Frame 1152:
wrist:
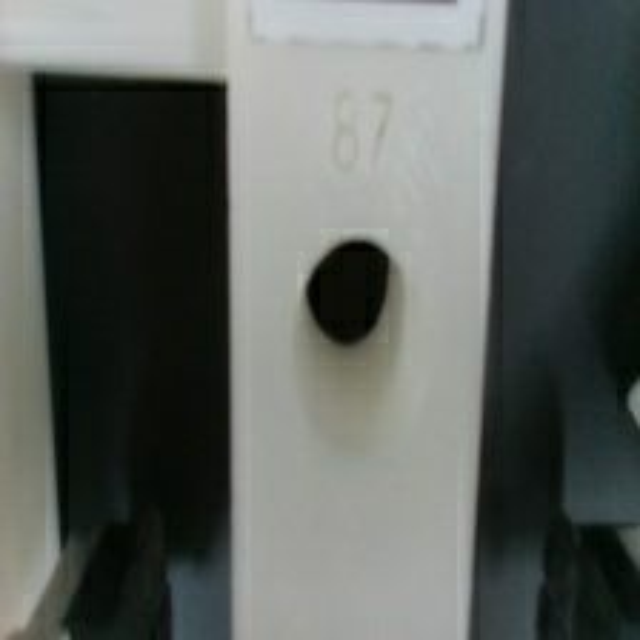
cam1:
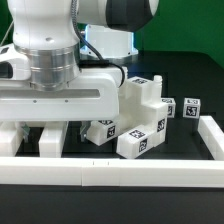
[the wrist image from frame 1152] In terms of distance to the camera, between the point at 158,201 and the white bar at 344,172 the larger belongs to the point at 158,201.
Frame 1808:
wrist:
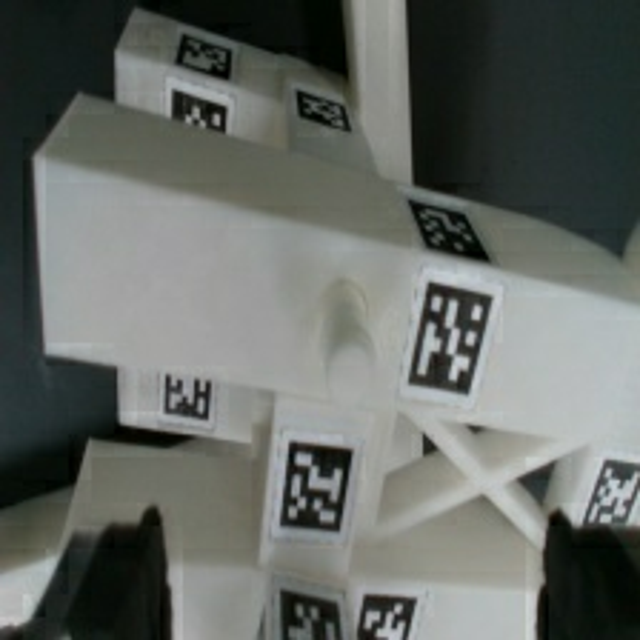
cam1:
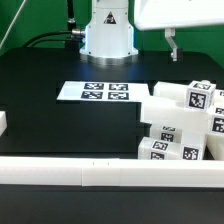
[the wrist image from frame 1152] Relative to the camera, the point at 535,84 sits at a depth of 8 centimeters.
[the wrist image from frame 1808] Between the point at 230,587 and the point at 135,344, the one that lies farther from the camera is the point at 230,587.
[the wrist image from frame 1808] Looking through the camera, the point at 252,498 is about 16 centimeters away.
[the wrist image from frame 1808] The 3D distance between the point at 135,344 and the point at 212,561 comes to 5 centimeters.
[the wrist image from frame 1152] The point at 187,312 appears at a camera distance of 8 centimeters.
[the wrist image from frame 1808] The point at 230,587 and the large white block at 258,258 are 7 centimeters apart.
